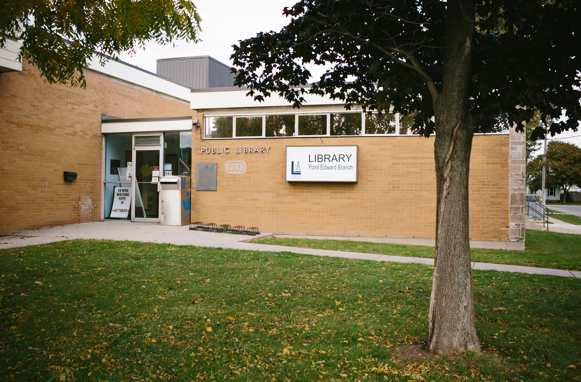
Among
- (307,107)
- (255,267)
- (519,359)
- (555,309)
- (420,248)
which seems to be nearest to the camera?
(519,359)

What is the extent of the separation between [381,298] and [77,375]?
378 cm

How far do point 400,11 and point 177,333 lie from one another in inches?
178

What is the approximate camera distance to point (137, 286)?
570 centimetres

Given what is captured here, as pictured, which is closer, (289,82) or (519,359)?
(519,359)

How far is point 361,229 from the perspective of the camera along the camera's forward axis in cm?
1284

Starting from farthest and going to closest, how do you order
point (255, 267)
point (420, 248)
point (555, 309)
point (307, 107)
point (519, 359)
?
point (307, 107) > point (420, 248) > point (255, 267) > point (555, 309) > point (519, 359)

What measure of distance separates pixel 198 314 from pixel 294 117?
9780 millimetres

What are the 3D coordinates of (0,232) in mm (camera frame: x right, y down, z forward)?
(-8448, 1204, 11422)

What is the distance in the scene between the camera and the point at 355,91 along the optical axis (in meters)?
5.84

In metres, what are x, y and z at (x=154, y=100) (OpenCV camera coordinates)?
(-6.21, -4.11, 17.83)

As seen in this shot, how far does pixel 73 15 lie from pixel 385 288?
20.2 feet

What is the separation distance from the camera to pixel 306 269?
7184mm

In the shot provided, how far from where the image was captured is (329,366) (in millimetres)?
3463

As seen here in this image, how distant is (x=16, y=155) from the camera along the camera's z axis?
11961 millimetres

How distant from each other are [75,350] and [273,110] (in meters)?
11.0

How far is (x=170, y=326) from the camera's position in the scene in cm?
420

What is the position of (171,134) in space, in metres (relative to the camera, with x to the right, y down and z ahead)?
(-4.51, -2.16, 14.90)

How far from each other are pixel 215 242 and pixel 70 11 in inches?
247

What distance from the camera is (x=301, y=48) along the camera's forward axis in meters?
5.35

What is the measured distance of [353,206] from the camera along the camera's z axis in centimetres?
1289

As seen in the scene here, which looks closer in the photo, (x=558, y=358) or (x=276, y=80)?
(x=558, y=358)

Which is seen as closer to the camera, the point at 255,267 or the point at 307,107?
the point at 255,267
